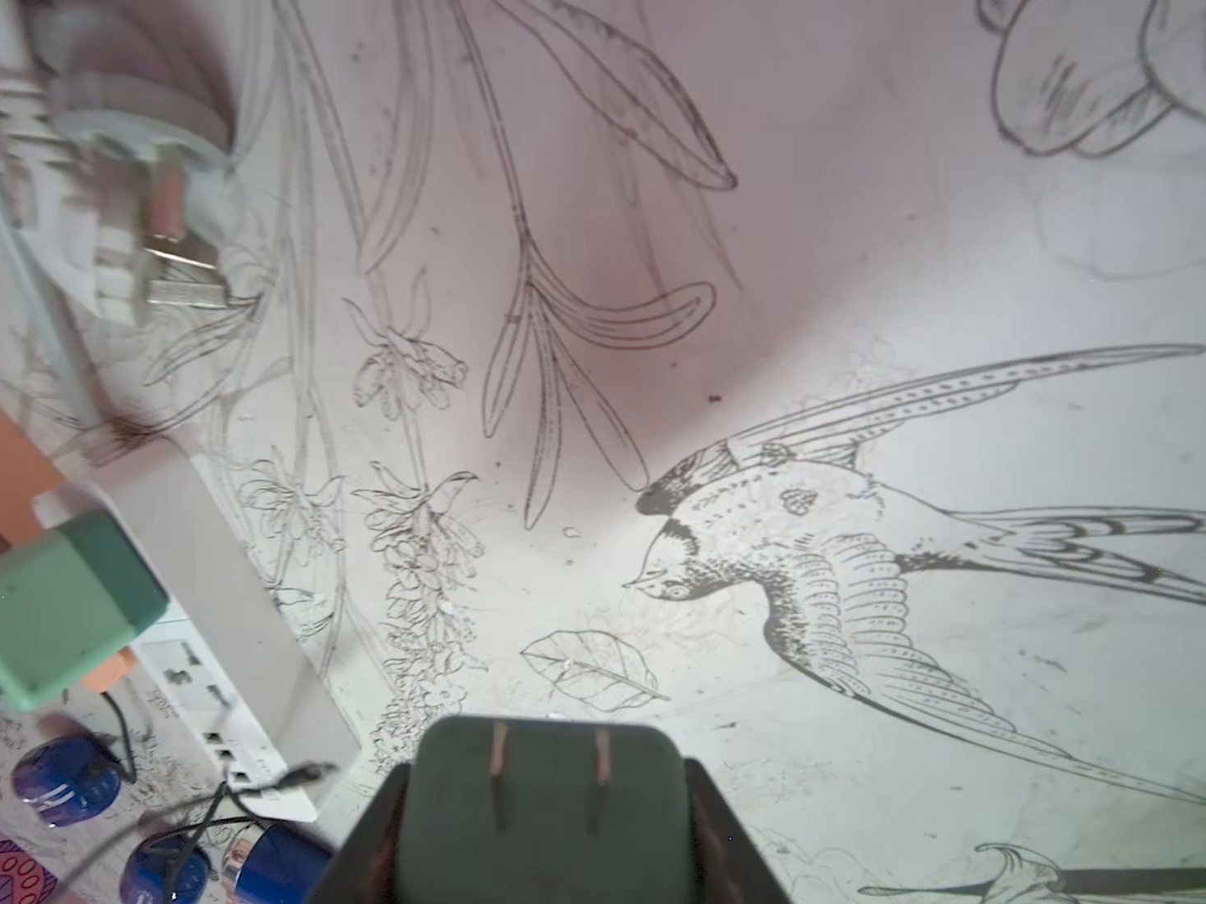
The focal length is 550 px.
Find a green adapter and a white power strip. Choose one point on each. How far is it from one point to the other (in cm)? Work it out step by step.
Green adapter: pixel (64, 597), depth ≈ 17.0 cm
White power strip: pixel (222, 655), depth ≈ 20.8 cm
Difference in the image plane ≈ 3.9 cm
Depth difference = 20.8 − 17.0 = 3.8 cm
Straight-line distance = √(difference in the image plane² + depth difference²) = √(3.9² + 3.8²) = 5.4 cm
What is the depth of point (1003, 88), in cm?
9.4
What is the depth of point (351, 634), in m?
0.221
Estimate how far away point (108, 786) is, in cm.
36.2
